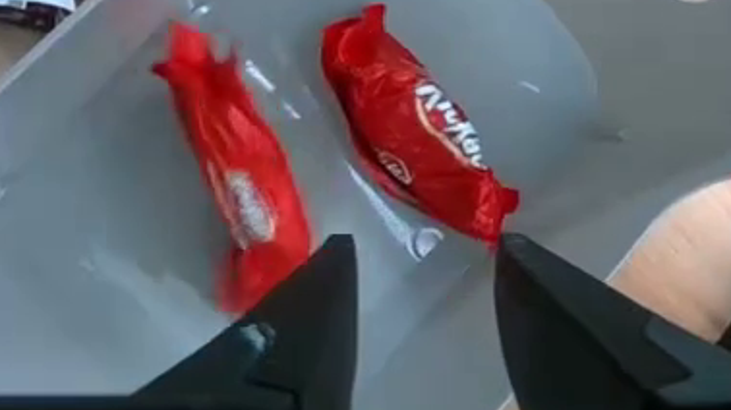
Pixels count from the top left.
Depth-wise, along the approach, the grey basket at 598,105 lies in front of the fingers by 11.7 cm.
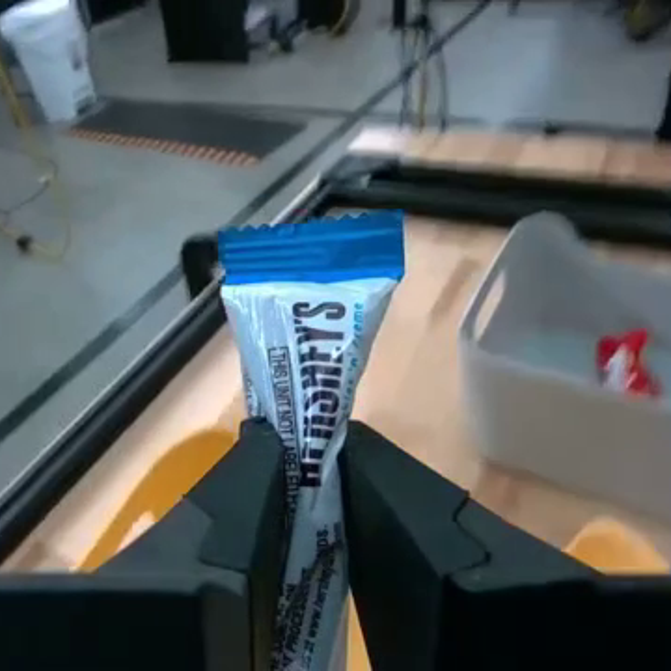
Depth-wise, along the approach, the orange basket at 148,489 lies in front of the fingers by 13.3 cm.
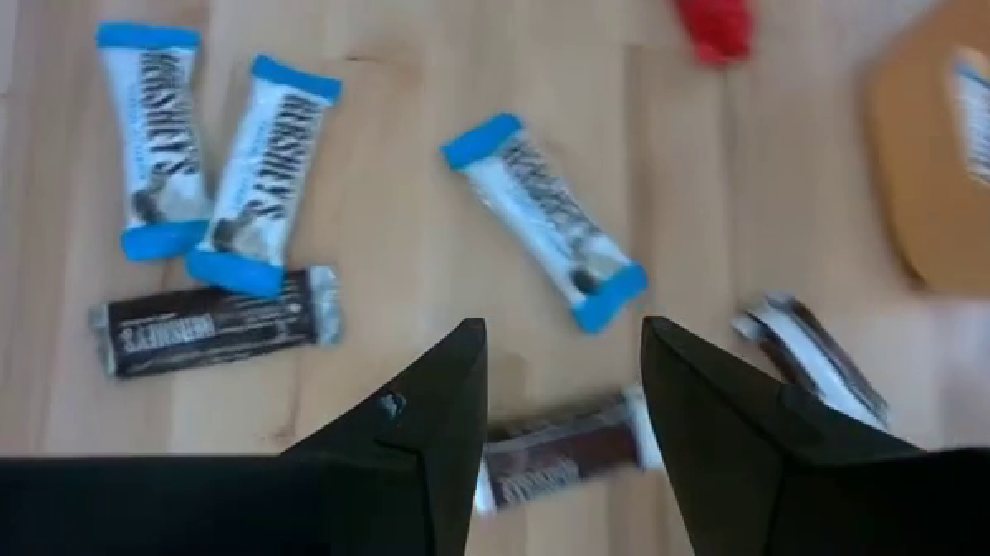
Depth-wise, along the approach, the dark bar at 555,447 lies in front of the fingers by 6.8 cm.
